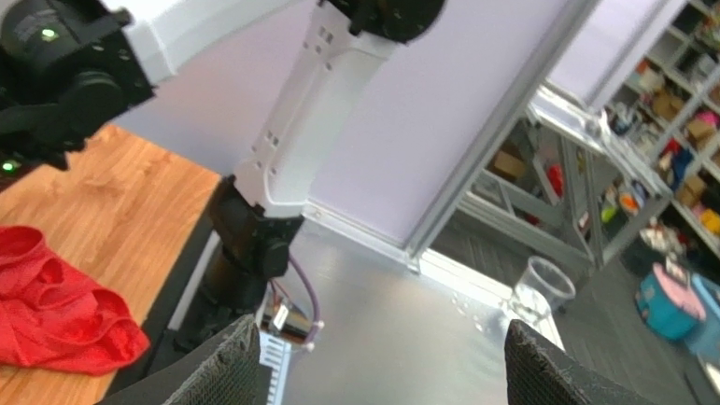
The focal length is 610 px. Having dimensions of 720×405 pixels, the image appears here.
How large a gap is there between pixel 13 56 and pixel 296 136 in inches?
9.18

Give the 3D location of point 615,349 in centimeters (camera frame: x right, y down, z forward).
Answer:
(135.0, 77.6, 308.5)

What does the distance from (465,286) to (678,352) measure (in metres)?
3.114

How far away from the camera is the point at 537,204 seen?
3.510m

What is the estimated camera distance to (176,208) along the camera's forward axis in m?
0.782

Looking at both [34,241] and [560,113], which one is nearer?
[34,241]

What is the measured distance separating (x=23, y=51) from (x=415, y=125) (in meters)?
0.602

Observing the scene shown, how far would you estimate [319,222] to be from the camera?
0.925 metres

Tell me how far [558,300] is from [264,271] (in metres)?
0.529

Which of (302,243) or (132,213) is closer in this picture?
(132,213)

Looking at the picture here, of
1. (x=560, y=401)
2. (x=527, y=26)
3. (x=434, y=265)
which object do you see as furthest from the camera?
(x=434, y=265)

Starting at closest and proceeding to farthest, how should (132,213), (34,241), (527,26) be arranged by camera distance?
(34,241) → (132,213) → (527,26)

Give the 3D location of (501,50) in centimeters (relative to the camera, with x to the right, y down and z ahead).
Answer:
(19.4, -20.6, 84.3)

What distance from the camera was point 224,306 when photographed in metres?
0.644

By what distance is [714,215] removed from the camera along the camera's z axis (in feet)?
14.754

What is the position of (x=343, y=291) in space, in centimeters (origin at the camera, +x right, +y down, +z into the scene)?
(-2.2, 12.0, 80.7)

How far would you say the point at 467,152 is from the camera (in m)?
0.910

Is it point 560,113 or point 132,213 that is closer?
point 132,213

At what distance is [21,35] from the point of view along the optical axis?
36.5 cm

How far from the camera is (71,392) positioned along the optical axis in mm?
498

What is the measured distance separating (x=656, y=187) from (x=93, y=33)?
2.847 m

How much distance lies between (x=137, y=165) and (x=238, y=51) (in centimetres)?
20.5

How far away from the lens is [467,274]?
103.3 centimetres
